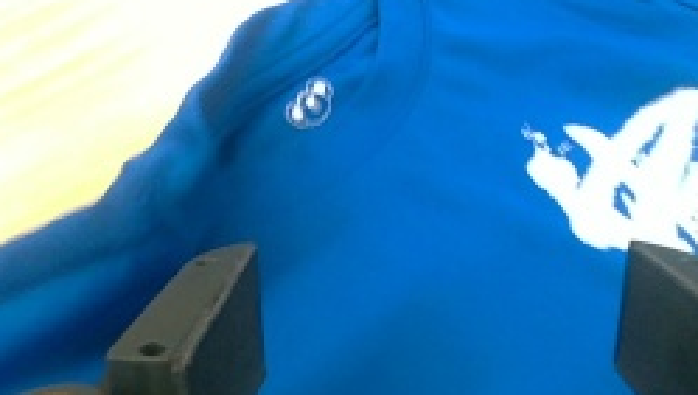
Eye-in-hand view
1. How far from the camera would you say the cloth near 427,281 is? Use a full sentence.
The distance from the camera to the cloth near 427,281 is 0.154m.
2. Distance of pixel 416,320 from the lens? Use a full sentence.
The estimated depth of pixel 416,320 from the camera is 0.147m.
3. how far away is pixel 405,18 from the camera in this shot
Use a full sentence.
The depth of pixel 405,18 is 0.211m.
